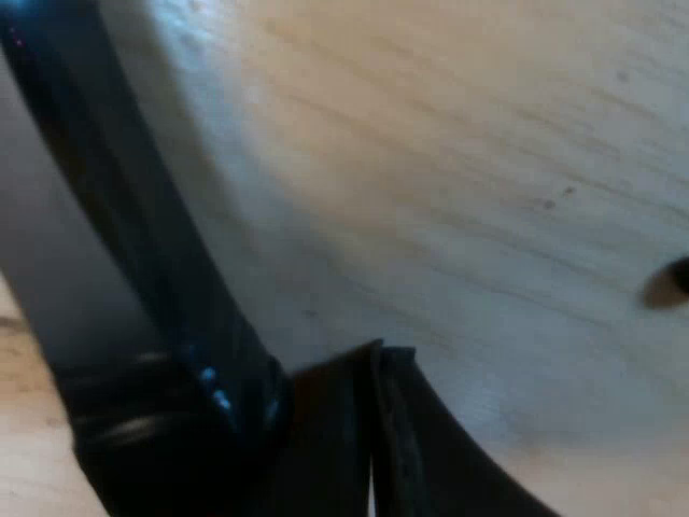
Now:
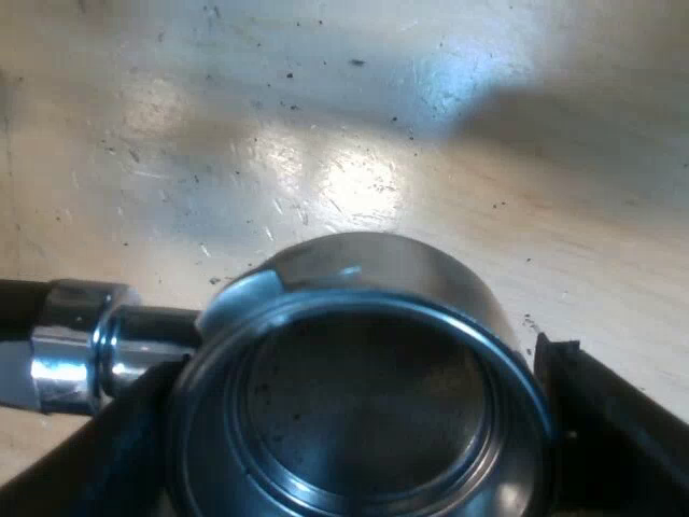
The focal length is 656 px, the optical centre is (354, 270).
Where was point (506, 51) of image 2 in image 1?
out of view
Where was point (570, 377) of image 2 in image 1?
on the gripper
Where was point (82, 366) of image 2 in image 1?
out of view
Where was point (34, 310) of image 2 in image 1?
out of view
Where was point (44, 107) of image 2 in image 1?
out of view
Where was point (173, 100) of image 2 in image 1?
out of view
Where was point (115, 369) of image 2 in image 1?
out of view
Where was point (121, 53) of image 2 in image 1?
out of view
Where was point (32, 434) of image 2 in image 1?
out of view
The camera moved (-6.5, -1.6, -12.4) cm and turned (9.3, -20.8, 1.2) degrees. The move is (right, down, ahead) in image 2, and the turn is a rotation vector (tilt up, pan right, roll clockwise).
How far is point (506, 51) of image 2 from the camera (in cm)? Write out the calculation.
Same point in image 1: out of view, so can't triangulate
Estimated depth ≈ 20.2 cm
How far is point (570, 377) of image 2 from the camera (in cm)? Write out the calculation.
Same point in image 1: it moves with the camera, so can't triangulate
Estimated depth ≈ 9.9 cm
